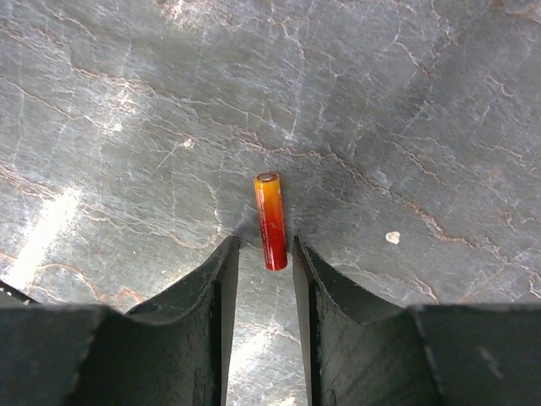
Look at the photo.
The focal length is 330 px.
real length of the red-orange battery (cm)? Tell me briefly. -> Around 4.5 centimetres long.
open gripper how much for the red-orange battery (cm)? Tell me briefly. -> 1.1 centimetres or so.
